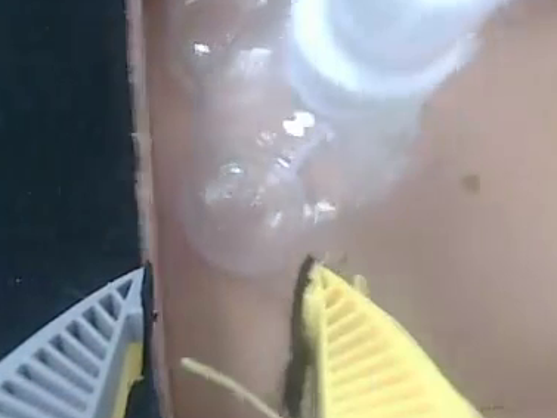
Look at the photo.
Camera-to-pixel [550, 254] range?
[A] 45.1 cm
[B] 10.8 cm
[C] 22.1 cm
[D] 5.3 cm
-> C
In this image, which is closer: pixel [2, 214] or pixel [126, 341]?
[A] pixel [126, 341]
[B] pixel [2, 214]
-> A
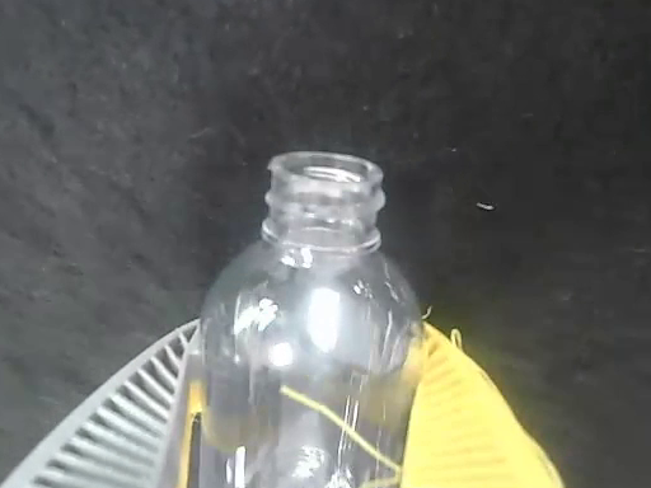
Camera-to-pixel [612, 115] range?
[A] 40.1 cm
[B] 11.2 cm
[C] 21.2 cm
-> B
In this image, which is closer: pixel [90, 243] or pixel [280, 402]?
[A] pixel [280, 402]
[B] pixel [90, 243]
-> A
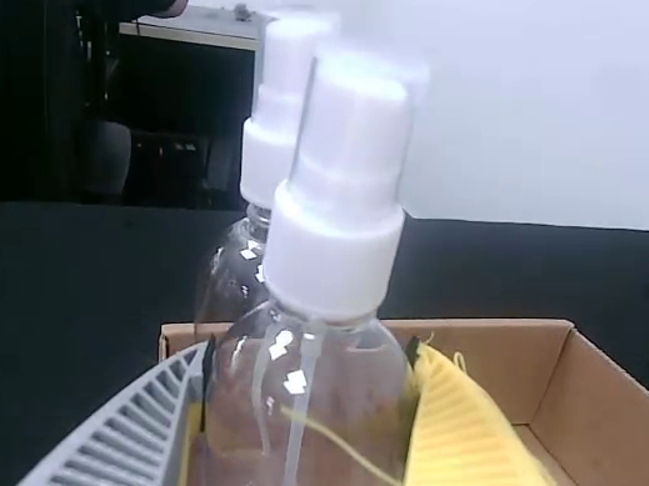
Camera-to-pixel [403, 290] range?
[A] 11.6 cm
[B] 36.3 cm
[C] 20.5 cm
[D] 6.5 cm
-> B
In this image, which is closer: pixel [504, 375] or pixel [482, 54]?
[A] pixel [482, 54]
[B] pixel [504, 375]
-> B
